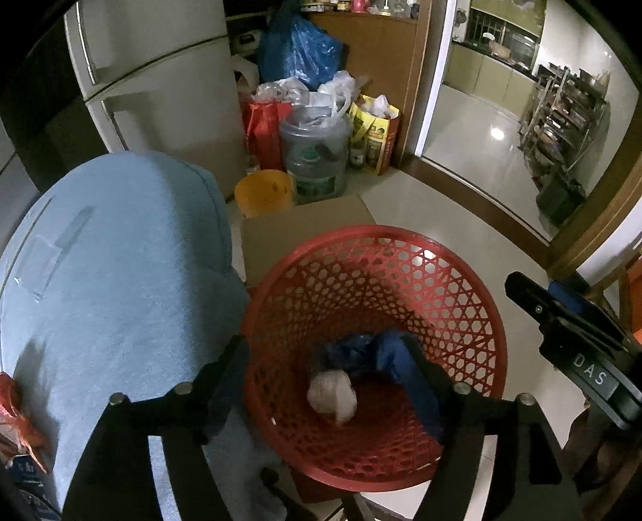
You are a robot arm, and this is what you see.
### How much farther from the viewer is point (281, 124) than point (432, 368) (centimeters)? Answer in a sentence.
The depth of point (281, 124) minus the depth of point (432, 368) comes out to 67.3 centimeters.

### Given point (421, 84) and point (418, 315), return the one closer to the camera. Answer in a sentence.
Of point (421, 84) and point (418, 315), nearest the camera position is point (418, 315).

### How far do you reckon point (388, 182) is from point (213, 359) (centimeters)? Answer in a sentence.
Point (213, 359) lies at a distance from point (388, 182) of about 115.4 centimeters.

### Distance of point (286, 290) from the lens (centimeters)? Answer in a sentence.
Measured from the camera, point (286, 290) is 23.9 centimeters away.

